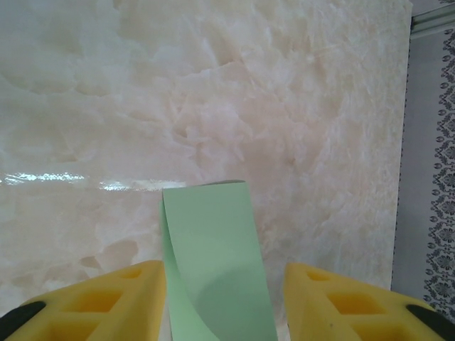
[request] Where is the green paper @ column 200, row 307 left-right relative to the gripper fingers, and how far (cm)?
[reply] Left by 1.9 cm
[request] Along the direction of approach, how far does the green paper lie ahead of the tips?
(A) 8.0 cm (B) 23.4 cm (C) 13.7 cm (D) 4.7 cm
[reply] A
[request] Along the gripper frame's vertical axis, how far is the green paper from where the gripper points?
(A) down by 11.8 cm (B) up by 11.8 cm
[reply] A
